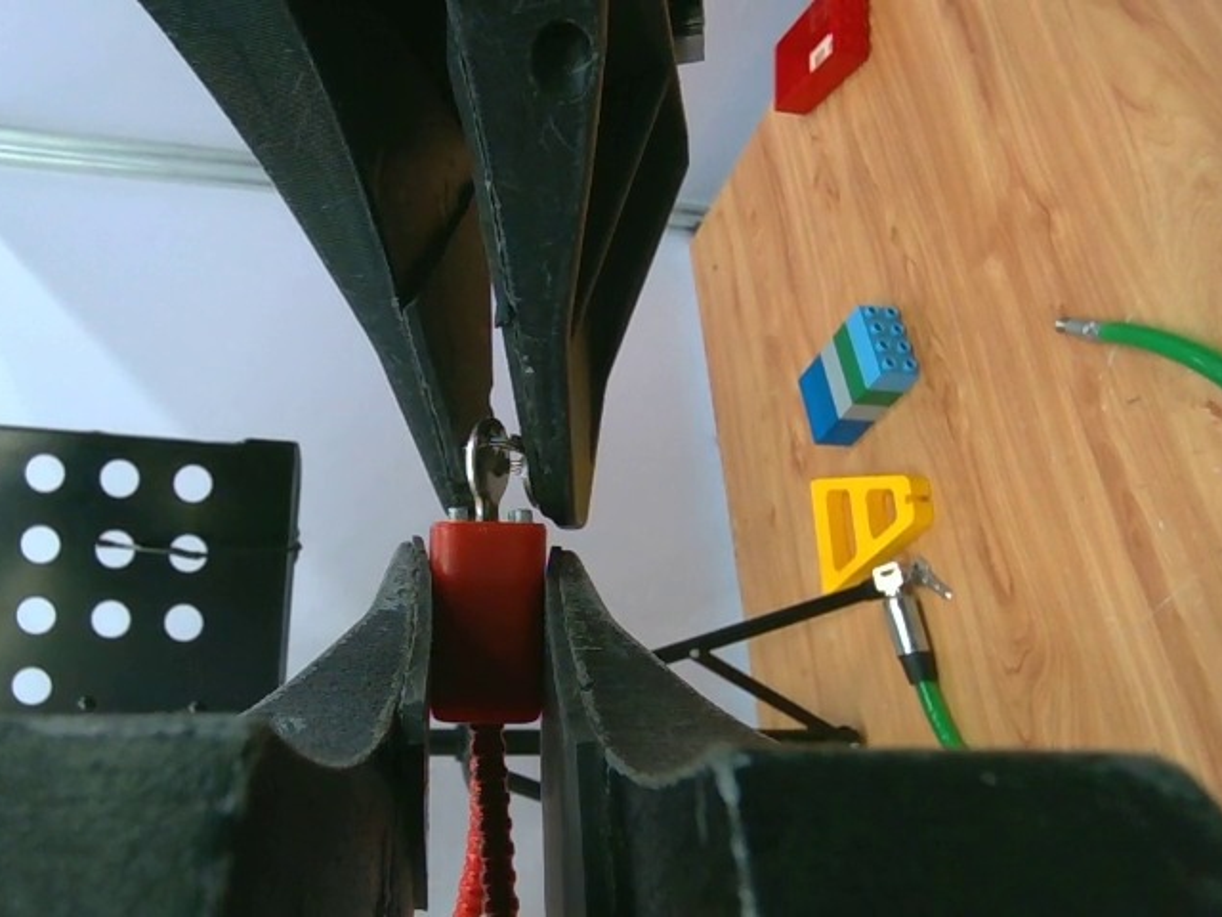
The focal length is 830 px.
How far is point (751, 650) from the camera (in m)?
0.810
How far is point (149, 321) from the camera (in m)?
0.880
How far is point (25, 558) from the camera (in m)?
0.487
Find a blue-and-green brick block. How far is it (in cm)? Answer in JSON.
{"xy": [858, 377], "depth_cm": 60.4}
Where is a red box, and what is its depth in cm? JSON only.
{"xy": [825, 46], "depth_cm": 68.1}
